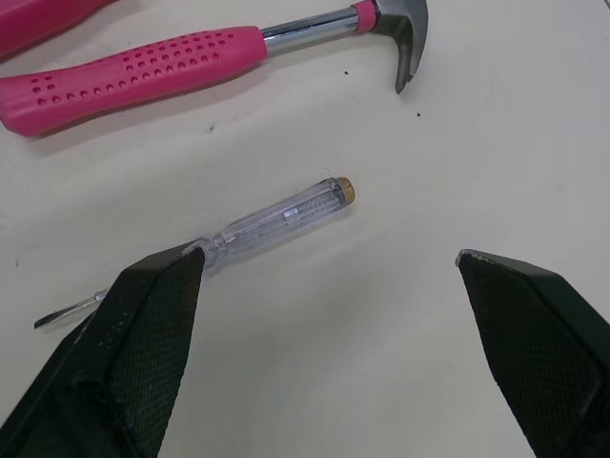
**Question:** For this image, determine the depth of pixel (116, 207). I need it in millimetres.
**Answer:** 140 mm

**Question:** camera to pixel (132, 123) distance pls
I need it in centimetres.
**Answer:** 14 cm

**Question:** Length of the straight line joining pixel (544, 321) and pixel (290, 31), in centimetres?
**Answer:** 14 cm

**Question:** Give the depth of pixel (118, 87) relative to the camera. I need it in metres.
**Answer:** 0.13 m

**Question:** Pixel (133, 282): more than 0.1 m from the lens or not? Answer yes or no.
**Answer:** no

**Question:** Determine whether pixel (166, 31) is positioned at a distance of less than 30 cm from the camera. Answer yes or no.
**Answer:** yes

